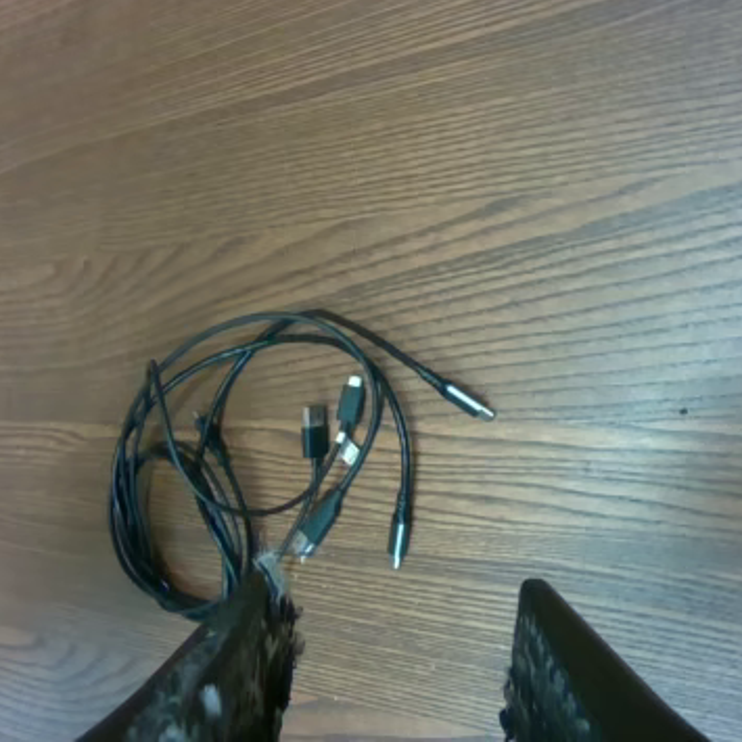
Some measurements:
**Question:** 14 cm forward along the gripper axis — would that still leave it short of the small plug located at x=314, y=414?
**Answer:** yes

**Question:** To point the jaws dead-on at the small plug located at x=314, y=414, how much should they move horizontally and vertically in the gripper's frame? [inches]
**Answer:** left 2.4 in; down 5.0 in

